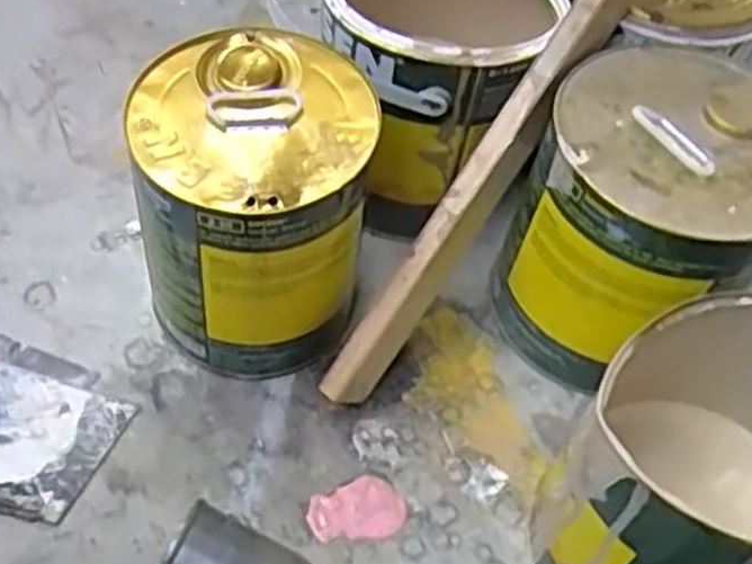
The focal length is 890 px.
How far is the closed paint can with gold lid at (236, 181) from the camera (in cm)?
64.8
